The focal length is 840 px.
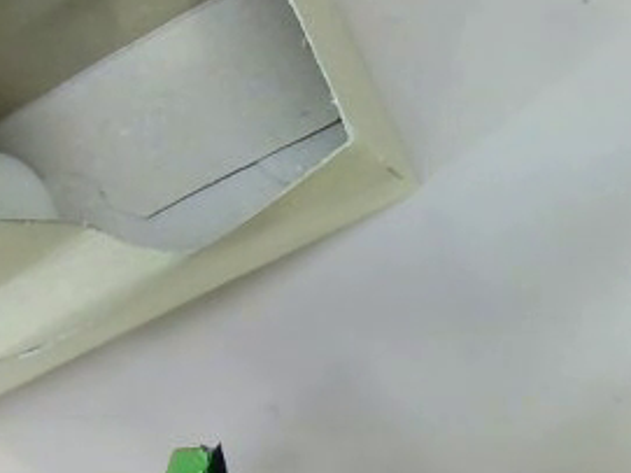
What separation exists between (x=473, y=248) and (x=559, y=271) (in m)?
0.025

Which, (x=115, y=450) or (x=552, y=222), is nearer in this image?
(x=552, y=222)

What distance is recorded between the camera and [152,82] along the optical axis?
10.22 inches

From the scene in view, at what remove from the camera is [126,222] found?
0.848 ft

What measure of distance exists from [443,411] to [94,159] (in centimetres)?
13.3

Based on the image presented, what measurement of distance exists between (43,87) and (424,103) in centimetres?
12.4

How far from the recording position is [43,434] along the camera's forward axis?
0.861 feet

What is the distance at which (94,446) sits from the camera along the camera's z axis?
0.844ft

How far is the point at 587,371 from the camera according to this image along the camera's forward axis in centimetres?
22.0

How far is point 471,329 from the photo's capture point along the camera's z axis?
229mm

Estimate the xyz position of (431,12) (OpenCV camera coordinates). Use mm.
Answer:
(33, -65, 238)

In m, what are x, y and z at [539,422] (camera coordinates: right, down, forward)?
(0.061, 0.051, 0.222)

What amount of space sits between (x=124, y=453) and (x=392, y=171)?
12.3 cm

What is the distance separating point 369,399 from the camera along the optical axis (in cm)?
23.5

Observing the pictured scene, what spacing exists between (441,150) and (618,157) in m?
0.050

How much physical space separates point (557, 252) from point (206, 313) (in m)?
0.104

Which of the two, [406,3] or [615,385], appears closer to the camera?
[615,385]

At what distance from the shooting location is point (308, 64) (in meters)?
0.246

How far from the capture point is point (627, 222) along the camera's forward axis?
0.721 feet

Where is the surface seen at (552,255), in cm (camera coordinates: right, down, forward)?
(6.5, 0.5, 22.5)
